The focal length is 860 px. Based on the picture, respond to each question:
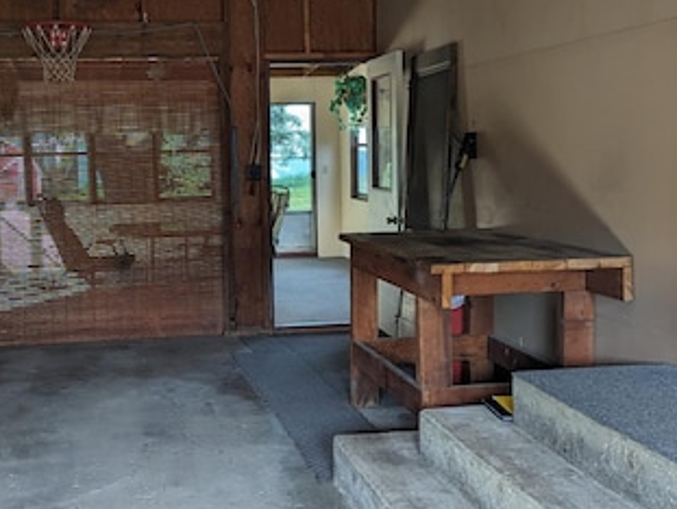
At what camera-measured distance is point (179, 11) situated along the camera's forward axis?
596cm

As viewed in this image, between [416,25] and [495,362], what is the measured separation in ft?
7.45

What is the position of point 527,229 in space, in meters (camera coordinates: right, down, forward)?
(0.88, -0.13, 4.17)

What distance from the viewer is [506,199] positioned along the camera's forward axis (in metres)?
4.41

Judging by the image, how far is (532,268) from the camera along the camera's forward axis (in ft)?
10.7

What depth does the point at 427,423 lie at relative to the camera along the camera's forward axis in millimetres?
3235

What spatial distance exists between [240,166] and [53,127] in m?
1.36

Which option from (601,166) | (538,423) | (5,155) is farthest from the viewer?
(5,155)

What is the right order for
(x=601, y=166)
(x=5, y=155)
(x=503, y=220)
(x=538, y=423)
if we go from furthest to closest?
1. (x=5, y=155)
2. (x=503, y=220)
3. (x=601, y=166)
4. (x=538, y=423)

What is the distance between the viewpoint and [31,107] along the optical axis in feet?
18.9

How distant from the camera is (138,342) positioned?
237 inches

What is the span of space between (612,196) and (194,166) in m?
3.41

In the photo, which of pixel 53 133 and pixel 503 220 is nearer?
pixel 503 220

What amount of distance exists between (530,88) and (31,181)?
350 cm

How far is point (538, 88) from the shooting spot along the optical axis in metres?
4.02

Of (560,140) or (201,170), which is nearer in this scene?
(560,140)

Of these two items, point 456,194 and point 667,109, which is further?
point 456,194

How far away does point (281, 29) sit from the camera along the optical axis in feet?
20.3

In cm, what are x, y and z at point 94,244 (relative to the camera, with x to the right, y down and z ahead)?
(-174, -7, 599)

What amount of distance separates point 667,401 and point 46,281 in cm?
444

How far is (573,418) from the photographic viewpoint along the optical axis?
8.77 ft

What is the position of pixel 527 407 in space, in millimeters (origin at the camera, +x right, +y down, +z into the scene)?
(618, 503, 2969)

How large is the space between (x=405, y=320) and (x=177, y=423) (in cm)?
195
